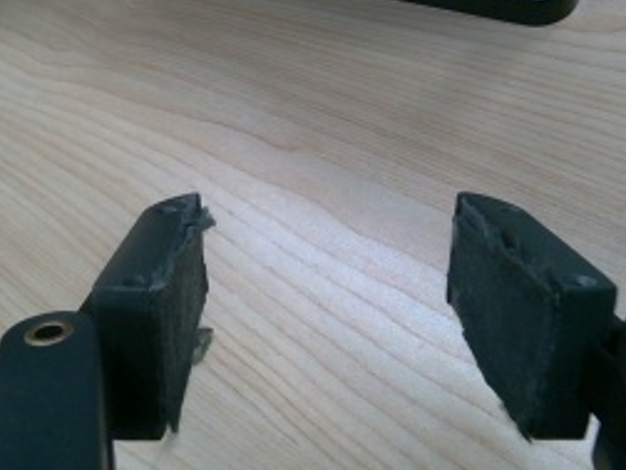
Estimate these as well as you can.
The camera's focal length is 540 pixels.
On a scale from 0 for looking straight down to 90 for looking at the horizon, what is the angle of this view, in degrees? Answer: 30
